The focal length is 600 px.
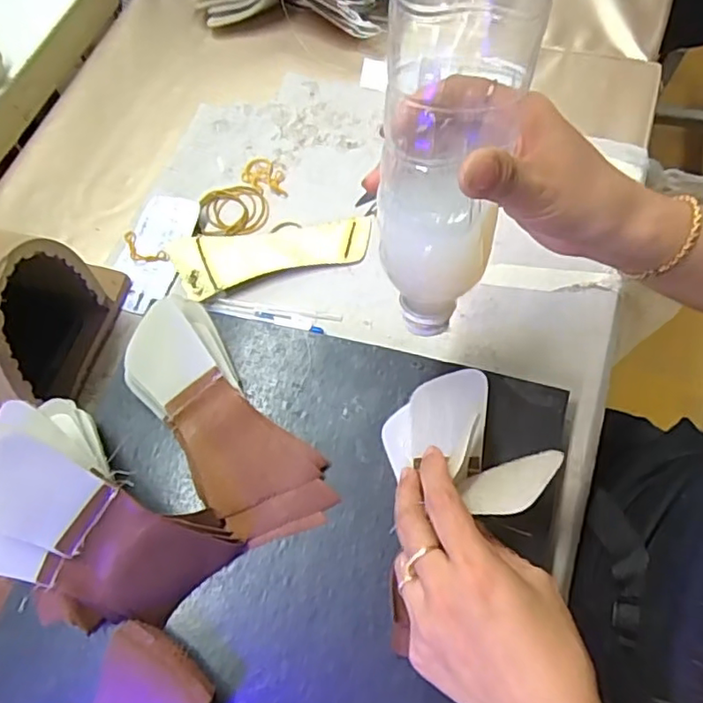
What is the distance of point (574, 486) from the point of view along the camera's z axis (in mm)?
393

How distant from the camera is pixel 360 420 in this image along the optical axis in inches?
15.59

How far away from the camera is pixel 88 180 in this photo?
1.708 feet

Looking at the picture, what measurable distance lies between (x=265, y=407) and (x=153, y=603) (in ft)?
0.444

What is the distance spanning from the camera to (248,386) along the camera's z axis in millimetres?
410

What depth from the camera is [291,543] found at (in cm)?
36.9

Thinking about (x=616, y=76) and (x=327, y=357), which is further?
(x=616, y=76)

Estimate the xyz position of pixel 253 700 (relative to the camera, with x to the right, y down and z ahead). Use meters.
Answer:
(-0.055, 0.195, 0.333)

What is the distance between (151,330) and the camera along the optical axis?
1.274 ft

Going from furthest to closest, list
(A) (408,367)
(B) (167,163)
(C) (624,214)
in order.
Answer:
1. (B) (167,163)
2. (A) (408,367)
3. (C) (624,214)

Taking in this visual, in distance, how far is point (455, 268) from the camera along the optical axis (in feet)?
0.995

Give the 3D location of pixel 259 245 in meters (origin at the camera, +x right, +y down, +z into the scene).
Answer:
(-0.073, -0.084, 0.474)

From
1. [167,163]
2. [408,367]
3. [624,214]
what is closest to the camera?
[624,214]

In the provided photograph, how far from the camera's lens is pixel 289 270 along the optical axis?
46.3cm

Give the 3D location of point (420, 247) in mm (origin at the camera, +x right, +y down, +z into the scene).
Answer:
(33, -50, 287)

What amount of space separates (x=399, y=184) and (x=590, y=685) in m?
0.242

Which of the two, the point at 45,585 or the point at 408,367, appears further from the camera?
the point at 408,367

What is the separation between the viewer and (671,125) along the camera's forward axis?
4.300 feet

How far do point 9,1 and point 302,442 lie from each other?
69.9 cm

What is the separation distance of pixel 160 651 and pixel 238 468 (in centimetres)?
10.9

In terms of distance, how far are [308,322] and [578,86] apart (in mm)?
326

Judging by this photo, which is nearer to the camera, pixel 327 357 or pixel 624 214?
pixel 624 214

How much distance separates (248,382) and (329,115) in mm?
268
